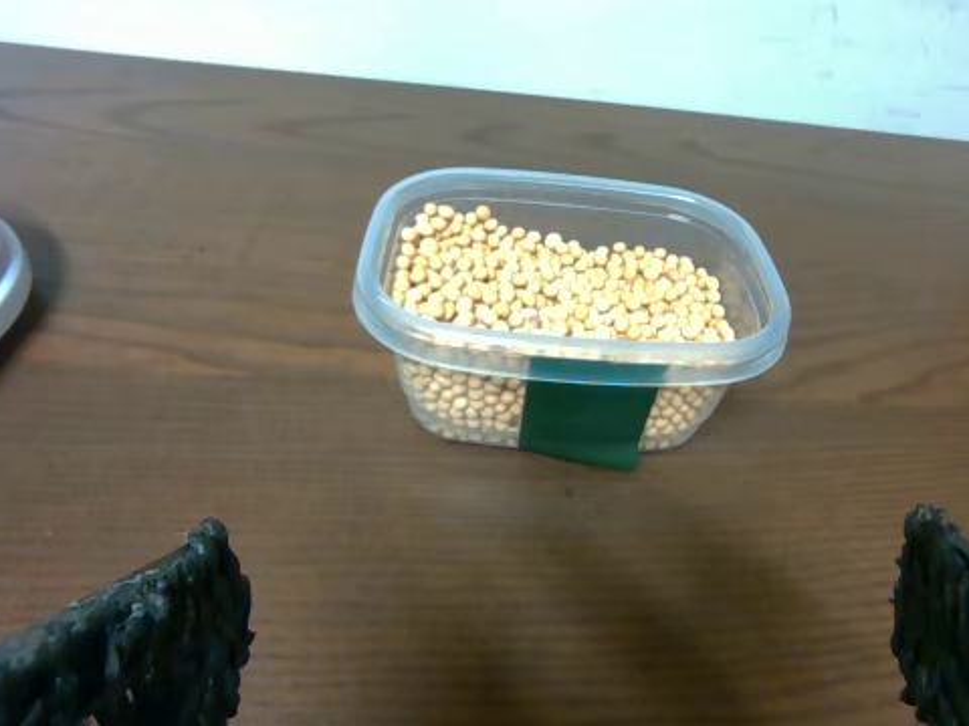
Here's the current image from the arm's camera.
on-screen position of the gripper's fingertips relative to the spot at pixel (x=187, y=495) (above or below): below
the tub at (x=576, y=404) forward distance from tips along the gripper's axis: 0.136 m
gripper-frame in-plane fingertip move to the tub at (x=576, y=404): right: 0.005 m and down: 0.041 m
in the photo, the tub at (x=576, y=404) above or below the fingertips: above
